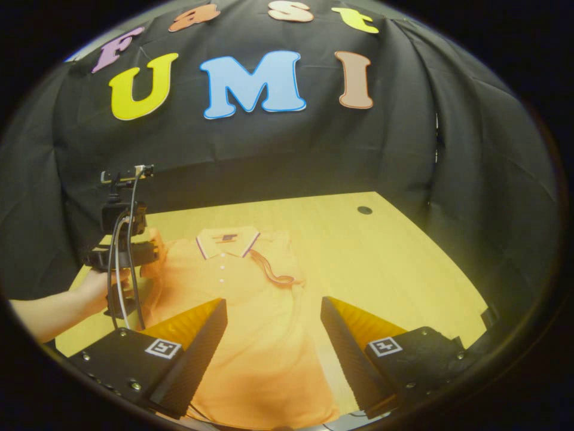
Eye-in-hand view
> how much behind the orange shirt seen at (249,310) is the wooden table seen at (399,257)
Answer in a sentence.
Compared with the orange shirt seen at (249,310), the wooden table seen at (399,257) is farther from the lens by 4.6 in.
> Tell me how far it is between the wooden table seen at (399,257) and point (418,276). Answer in a sentence.
distance from the wooden table seen at (399,257) to point (418,276) is roughly 3.2 in
> what depth is point (201,313) at
Answer in a sentence.
In camera coordinates, point (201,313) has a depth of 4.2 in.
> Give the depth of point (345,265) relative to the camera. Answer in a sentence.
Point (345,265) sits 16.4 in from the camera.
> In this picture, how far from the camera is the folded sleeve seen at (277,269)? Answer in a sentence.
The camera sees the folded sleeve seen at (277,269) at a depth of 15.1 in.
